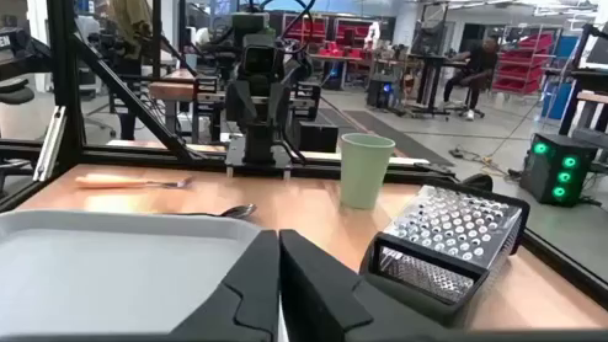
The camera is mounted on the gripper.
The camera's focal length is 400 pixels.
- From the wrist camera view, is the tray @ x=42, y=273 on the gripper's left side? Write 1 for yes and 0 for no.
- 1
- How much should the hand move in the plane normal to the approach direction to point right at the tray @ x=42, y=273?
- Left: 8.6 in / down: 6.9 in
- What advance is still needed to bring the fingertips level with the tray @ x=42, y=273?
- About 9.9 in
